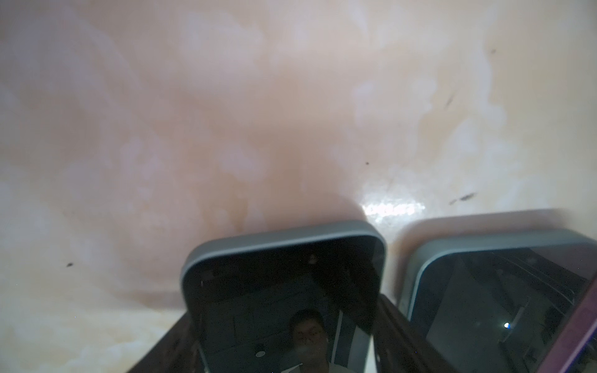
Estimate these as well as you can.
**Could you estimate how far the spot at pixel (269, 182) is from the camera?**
7.6cm.

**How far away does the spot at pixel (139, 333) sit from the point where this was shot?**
10.2cm.

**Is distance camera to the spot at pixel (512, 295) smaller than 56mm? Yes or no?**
No.

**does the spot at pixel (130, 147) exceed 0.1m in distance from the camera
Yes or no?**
No.

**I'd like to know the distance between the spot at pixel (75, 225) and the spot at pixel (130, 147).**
4.0cm.

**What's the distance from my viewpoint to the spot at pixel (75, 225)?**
8.0cm.

